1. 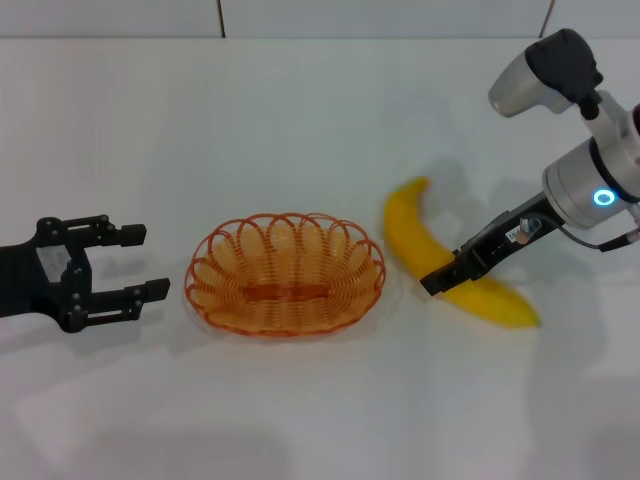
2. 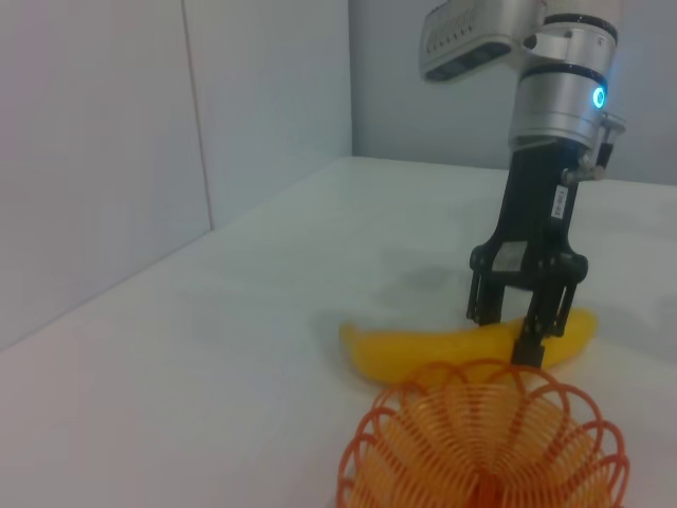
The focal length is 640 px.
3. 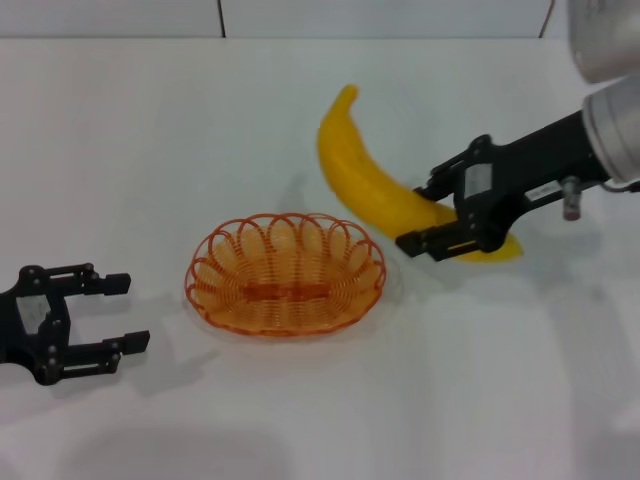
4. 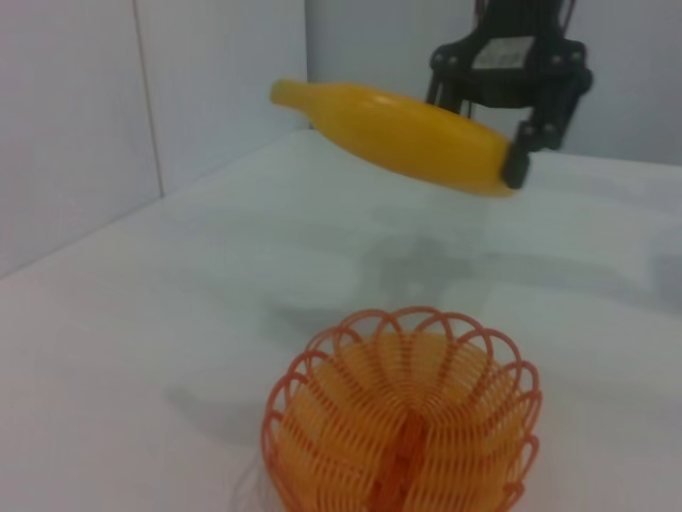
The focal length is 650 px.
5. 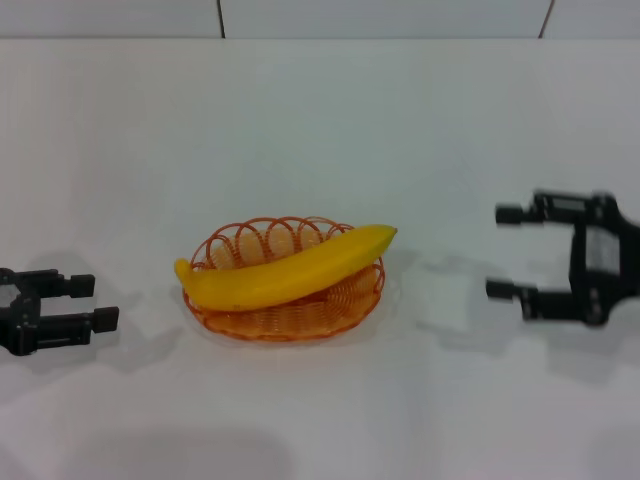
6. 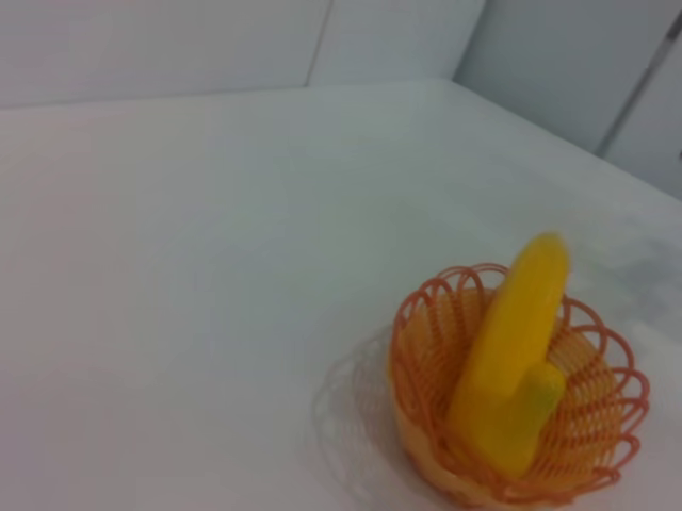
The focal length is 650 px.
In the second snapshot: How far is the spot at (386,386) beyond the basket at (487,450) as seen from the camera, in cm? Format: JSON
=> {"estimate_cm": 8.4}
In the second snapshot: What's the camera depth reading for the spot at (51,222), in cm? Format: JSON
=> {"estimate_cm": 51.5}
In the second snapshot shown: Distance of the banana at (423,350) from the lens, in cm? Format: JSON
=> {"estimate_cm": 42.6}
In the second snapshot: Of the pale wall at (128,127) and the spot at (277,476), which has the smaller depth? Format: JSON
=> {"estimate": "spot at (277,476)"}
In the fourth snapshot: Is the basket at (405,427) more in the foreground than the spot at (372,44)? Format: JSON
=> {"estimate": true}
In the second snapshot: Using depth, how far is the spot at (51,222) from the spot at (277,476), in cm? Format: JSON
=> {"estimate_cm": 28.8}
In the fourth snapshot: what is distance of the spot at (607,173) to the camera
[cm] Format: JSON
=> {"estimate_cm": 79.1}
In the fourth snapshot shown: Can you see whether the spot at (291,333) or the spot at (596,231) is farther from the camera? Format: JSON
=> {"estimate": "spot at (596,231)"}
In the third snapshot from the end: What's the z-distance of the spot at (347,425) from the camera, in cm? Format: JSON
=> {"estimate_cm": 34.2}
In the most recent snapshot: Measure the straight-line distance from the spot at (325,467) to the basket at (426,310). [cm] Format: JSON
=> {"estimate_cm": 10.2}
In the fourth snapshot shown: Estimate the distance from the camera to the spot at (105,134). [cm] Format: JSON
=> {"estimate_cm": 61.5}
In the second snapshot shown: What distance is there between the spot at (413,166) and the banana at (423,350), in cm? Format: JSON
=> {"estimate_cm": 53.8}
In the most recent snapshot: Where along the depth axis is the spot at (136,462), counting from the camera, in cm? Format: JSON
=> {"estimate_cm": 25.7}
